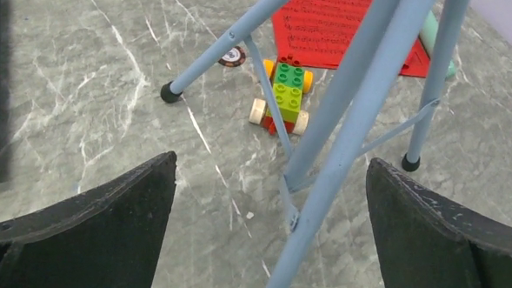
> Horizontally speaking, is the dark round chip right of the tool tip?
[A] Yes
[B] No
[B]
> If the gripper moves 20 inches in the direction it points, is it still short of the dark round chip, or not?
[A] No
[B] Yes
[A]
